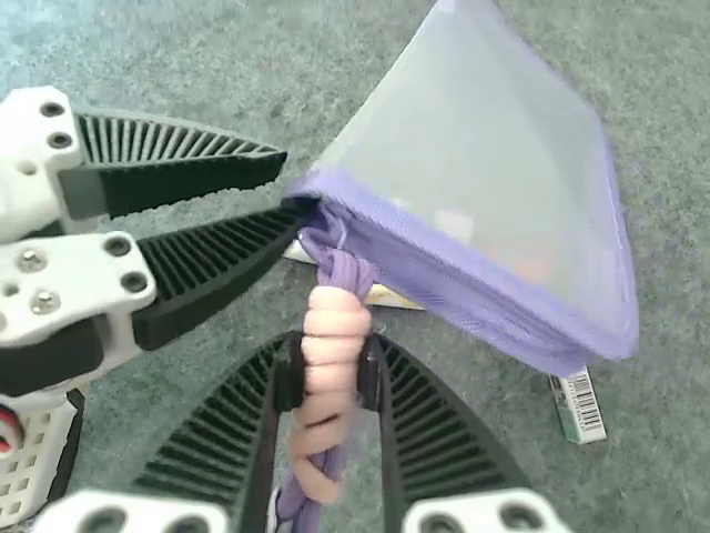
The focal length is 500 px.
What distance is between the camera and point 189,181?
0.502ft

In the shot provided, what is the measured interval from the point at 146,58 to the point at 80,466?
234mm

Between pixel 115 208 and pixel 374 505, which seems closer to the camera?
pixel 115 208

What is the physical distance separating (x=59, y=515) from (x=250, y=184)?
0.12 m

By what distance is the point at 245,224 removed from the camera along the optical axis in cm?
15.5

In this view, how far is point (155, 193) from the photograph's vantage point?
15.0 centimetres

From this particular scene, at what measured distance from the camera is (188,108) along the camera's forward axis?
299 mm

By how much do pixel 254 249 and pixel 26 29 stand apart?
279 mm

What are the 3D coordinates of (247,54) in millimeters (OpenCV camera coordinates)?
(-72, -130, 307)

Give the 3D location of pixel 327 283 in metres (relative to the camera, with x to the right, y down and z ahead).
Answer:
(-0.011, 0.005, 0.139)

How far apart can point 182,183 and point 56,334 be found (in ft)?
0.20

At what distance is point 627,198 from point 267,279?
0.699 ft

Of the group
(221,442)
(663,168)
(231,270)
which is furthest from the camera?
(663,168)

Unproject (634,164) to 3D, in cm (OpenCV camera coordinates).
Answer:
(15.9, -6.1, 29.8)

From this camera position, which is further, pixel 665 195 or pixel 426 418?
pixel 665 195

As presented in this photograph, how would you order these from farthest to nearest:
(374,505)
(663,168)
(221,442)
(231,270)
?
(663,168) → (374,505) → (231,270) → (221,442)

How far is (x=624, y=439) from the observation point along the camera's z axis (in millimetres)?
265

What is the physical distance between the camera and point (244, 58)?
0.31m

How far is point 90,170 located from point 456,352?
0.20 meters

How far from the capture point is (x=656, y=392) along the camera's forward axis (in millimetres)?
271

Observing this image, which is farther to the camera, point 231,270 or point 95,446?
point 95,446

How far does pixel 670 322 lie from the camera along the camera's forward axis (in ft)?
0.92

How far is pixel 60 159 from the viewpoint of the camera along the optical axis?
0.13 m
